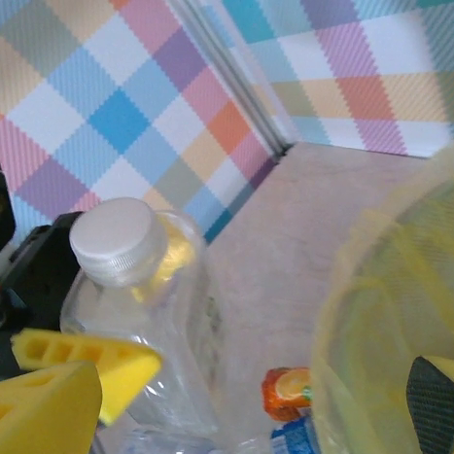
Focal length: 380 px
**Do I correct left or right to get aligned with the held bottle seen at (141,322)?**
left

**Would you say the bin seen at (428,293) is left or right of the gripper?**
right

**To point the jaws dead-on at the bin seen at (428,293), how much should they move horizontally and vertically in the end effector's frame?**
right: 12.8 centimeters, down: 8.7 centimeters

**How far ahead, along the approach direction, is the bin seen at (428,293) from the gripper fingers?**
16.1 centimeters

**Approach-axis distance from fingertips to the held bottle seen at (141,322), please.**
7.5 centimeters

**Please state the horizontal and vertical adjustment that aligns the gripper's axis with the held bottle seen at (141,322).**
left: 5.2 centimeters, down: 4.4 centimeters

